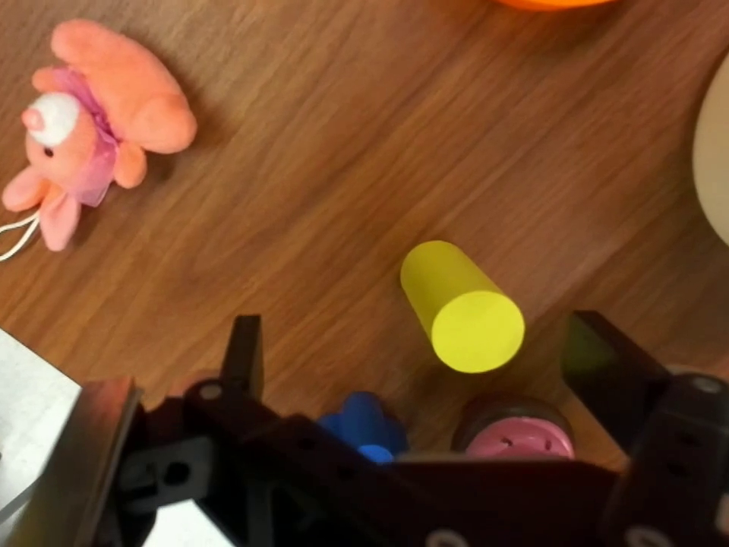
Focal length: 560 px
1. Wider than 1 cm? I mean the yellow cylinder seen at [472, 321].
Yes
